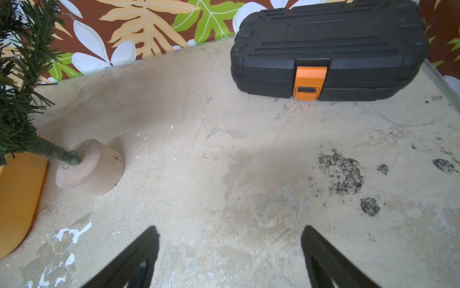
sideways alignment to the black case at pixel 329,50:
5.1 inches right
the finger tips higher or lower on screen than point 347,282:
higher
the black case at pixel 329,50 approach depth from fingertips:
7.0 inches
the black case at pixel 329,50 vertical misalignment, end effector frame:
3.8 inches up
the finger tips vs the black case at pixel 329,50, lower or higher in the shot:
lower
